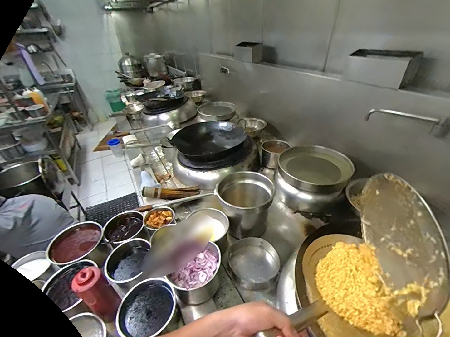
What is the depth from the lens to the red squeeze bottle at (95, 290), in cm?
59.2
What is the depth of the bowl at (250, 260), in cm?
79.8
